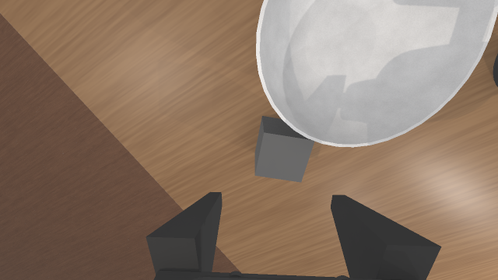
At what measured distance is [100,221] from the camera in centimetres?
149.5

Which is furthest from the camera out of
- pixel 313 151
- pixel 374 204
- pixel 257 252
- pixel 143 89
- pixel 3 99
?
pixel 3 99

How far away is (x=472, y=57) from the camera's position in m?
0.168

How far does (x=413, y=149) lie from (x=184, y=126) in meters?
0.299

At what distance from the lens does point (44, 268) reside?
5.687 feet

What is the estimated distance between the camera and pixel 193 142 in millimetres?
277

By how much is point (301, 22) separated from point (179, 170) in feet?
0.778

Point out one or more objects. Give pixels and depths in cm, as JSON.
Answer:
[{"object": "bowl", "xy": [367, 63], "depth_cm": 22.7}, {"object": "block", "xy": [281, 151], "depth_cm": 22.0}]

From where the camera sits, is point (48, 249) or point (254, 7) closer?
point (254, 7)

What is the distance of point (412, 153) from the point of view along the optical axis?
0.909 ft

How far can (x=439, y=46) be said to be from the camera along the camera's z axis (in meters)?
0.189

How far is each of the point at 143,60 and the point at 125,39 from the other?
26mm

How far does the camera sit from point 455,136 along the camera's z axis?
10.45 inches

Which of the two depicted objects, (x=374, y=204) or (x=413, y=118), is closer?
(x=413, y=118)

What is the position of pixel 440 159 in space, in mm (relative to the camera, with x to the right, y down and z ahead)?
(255, 25, 279)

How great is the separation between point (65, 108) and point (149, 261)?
1.268 meters

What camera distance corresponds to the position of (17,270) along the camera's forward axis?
1.755 meters

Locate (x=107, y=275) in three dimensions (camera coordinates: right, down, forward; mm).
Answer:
(-1183, 1131, 1754)
